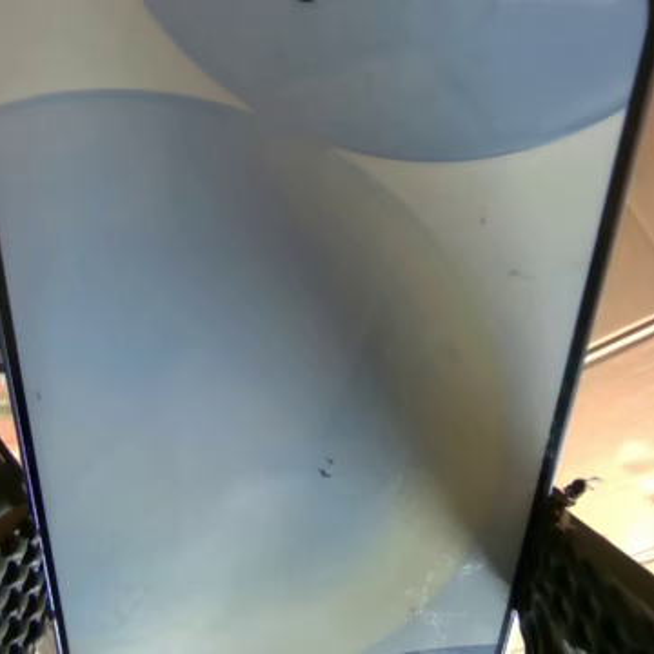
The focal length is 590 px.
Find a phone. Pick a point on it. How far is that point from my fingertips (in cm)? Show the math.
Where the fingertips would meet: at (255, 536), depth ≈ 9.5 cm
Phone: at (302, 182), depth ≈ 6.8 cm
Ahead = object depth - fingertip depth = 6.8 - 9.5 = -2.7 cm
Right of the fingertips ≈ 0.6 cm
Down from the fingertips ≈ -5.0 cm
Distance = sqrt(ahead^2 + right^2 + down^2) = sqrt((-2.7)^2 + 0.6^2 + (-5.0)^2) = 5.7 cm
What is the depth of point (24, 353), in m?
0.076
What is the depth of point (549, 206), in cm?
6.9
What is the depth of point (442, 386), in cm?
7.8
